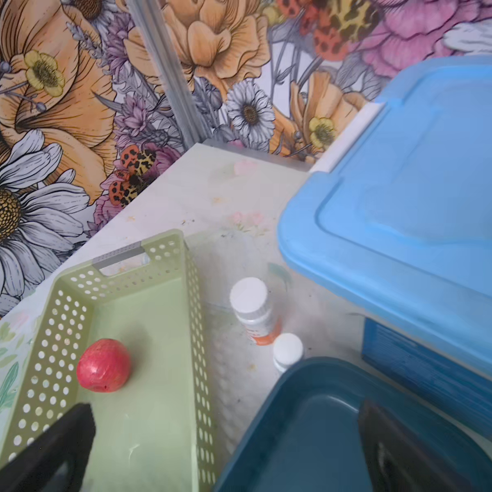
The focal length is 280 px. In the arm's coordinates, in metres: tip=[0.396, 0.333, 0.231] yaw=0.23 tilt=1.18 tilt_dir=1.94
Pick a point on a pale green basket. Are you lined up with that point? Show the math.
Pale green basket: pixel (153, 449)
Where the gripper would land, going straight down: (302, 470)
Error right in the image ≈ -0.159 m
Error up in the image ≈ 0.019 m
Image right, in the arm's axes = (cos(yaw), sin(yaw)) = (cos(0.23), sin(0.23)) = (0.974, 0.228)
Image up, in the arm's axes = (-sin(yaw), cos(yaw)) = (-0.228, 0.974)
Move = error right × image right + error up × image up = -0.159 × (0.974, 0.228) + 0.019 × (-0.228, 0.974) = (-0.159, -0.018) m
Target = tip + move = (0.396, 0.333) + (-0.159, -0.018) = (0.237, 0.315) m
Distance to move = √((-0.159)² + (-0.018)²) = 0.160 m
Lined up (within 0.02 m)? 0.160 ≥ 0.02, so no
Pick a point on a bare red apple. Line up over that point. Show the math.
Bare red apple: pixel (103, 364)
Where the gripper would land, going straight down: (302, 470)
Error right in the image ≈ -0.215 m
Error up in the image ≈ 0.096 m
Image right, in the arm's axes = (cos(yaw), sin(yaw)) = (cos(0.23), sin(0.23)) = (0.974, 0.228)
Image up, in the arm's axes = (-sin(yaw), cos(yaw)) = (-0.228, 0.974)
Move = error right × image right + error up × image up = -0.215 × (0.974, 0.228) + 0.096 × (-0.228, 0.974) = (-0.231, 0.044) m
Target = tip + move = (0.396, 0.333) + (-0.231, 0.044) = (0.165, 0.377) m
Distance to move = √((-0.231)² + 0.044²) = 0.235 m
Lined up before moving (within 0.02 m)? 0.235 ≥ 0.02, so no
